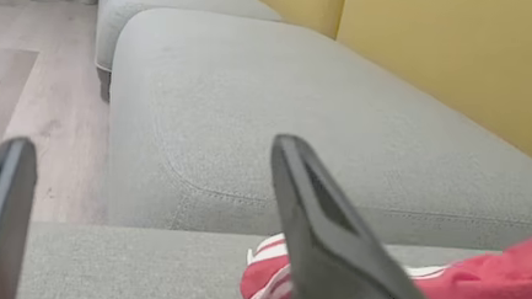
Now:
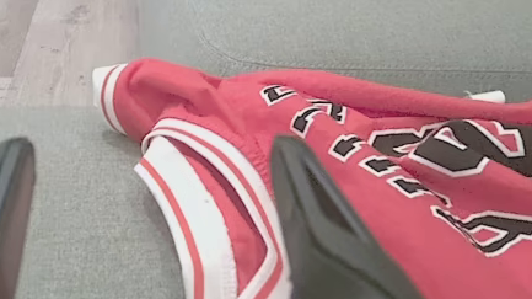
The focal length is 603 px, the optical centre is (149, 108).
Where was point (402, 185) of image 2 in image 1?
out of view
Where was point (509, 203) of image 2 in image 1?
out of view
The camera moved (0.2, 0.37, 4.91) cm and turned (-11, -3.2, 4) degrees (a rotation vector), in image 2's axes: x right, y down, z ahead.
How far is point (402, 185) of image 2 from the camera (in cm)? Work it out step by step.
In image 1: out of view, so can't triangulate
Depth ~ 26.1 cm
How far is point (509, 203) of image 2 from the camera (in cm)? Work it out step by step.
In image 1: out of view, so can't triangulate
Depth ~ 27.7 cm
